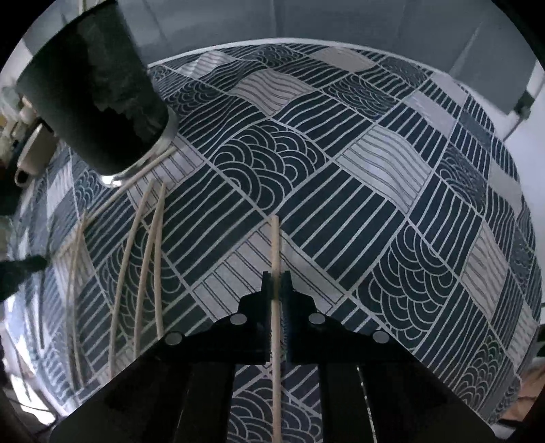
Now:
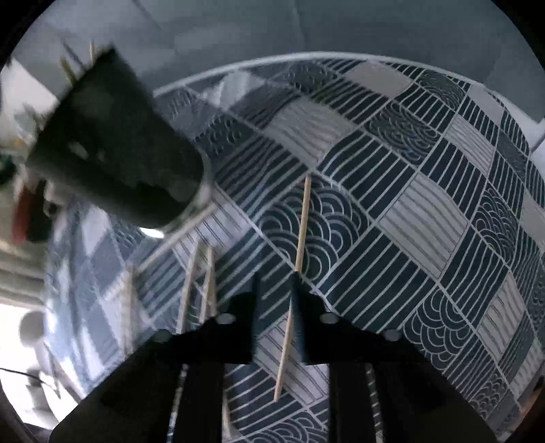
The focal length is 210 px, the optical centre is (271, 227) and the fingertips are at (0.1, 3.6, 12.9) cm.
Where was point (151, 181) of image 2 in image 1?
[119, 109]
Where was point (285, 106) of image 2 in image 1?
[251, 73]
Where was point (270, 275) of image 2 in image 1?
[218, 205]
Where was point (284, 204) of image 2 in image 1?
[238, 141]
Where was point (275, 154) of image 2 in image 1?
[236, 106]
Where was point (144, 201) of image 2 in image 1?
[109, 131]
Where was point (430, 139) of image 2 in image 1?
[388, 103]
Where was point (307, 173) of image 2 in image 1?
[263, 120]
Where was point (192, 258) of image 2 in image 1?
[144, 197]
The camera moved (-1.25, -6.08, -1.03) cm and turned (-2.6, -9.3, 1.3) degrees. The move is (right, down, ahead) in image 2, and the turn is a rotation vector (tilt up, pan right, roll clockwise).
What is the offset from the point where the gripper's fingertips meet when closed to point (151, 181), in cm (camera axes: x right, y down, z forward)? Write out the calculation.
Same point in image 1: (119, 109)
Lens distortion: too large to triangulate
Estimated depth ≈ 13.7 cm
Right of the camera ≈ -9.0 cm
Down from the camera ≈ -3.5 cm
From the fingertips = (right, down, depth) - fingertips = (-9.0, -3.5, 13.7) - (0.1, 3.6, 12.9) = (-9.1, -7.1, 0.8) cm
Between the fingers? no
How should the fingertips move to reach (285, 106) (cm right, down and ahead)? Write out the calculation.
Same point in image 1: (251, 73)
Lens distortion: too large to triangulate
Estimated depth ≈ 21.7 cm
Right of the camera ≈ 1.7 cm
Down from the camera ≈ -14.2 cm
From the fingertips = (right, down, depth) - fingertips = (1.7, -14.2, 21.7) - (0.1, 3.6, 12.9) = (1.6, -17.8, 8.8) cm
Between the fingers? no
